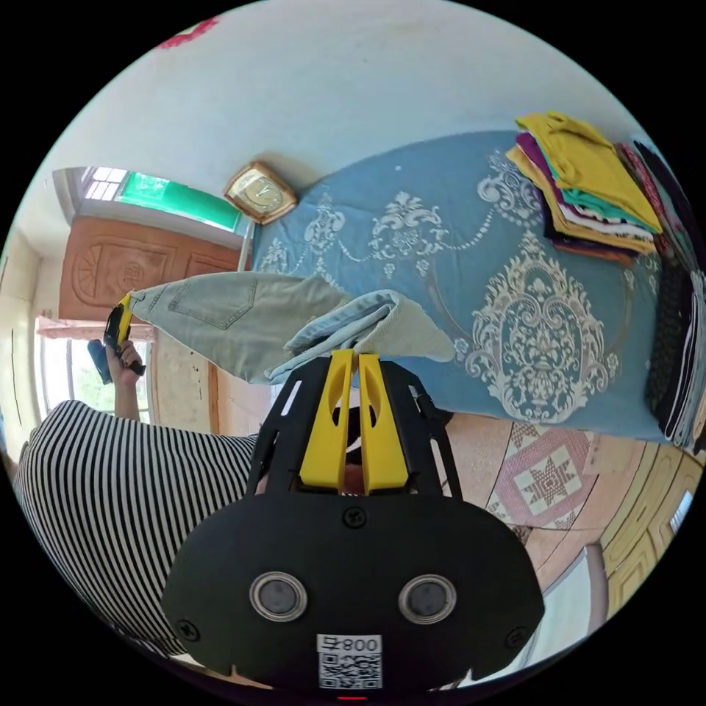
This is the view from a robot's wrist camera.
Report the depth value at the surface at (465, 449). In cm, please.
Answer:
About 100 cm.
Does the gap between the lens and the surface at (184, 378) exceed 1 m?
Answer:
Yes.
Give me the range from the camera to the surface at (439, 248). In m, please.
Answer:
I'd estimate 0.54 m.
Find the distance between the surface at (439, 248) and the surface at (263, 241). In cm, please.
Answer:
Estimated: 103 cm.
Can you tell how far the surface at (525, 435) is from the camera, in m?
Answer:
Around 0.82 m.
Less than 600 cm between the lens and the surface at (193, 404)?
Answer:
Yes.
